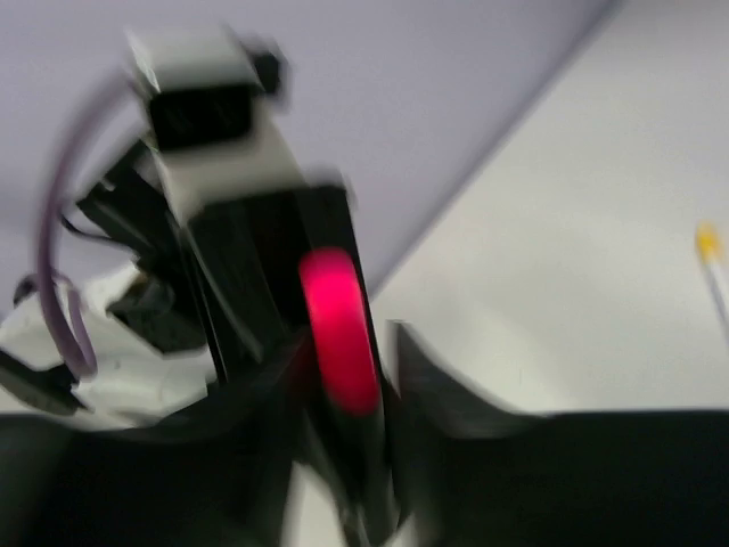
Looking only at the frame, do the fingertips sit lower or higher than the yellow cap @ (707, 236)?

lower

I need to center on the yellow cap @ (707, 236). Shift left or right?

right

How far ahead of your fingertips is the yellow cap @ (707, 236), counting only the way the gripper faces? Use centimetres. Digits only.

15.7

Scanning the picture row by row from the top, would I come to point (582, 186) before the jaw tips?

yes

